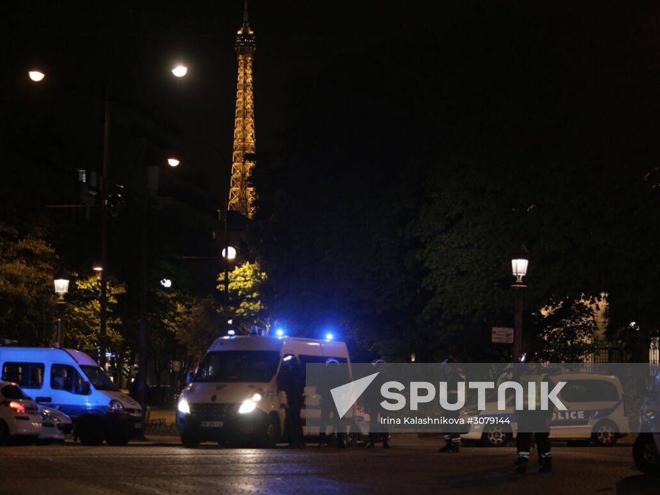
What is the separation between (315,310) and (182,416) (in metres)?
17.6

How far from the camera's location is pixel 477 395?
37275 mm

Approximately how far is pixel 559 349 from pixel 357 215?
9.71 meters

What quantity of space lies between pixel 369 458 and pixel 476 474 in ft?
10.2

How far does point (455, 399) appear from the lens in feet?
129

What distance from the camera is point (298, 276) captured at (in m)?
45.0

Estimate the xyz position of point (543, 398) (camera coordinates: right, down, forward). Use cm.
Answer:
(308, 218, 1878)

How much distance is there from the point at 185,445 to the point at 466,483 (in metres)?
10.9

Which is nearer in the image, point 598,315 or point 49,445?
point 49,445

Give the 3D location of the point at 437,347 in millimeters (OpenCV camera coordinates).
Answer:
(3435, 3200, 41489)

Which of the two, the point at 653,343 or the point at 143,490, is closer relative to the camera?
the point at 143,490

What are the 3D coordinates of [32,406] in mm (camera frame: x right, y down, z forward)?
(-5937, 3167, 25920)

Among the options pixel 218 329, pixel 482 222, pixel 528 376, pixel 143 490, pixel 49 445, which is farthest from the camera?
pixel 218 329

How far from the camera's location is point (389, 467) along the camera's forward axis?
1926 cm

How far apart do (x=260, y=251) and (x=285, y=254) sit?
3571 mm

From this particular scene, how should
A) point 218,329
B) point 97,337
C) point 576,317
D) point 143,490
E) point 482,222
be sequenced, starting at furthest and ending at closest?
1. point 218,329
2. point 97,337
3. point 576,317
4. point 482,222
5. point 143,490

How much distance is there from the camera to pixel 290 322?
151 ft

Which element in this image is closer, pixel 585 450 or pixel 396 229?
pixel 585 450

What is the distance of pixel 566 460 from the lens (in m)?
22.4

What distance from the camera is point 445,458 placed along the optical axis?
880 inches

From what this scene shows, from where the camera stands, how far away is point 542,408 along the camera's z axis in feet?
61.3

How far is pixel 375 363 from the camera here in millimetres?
30897

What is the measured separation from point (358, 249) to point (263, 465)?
23.2 meters
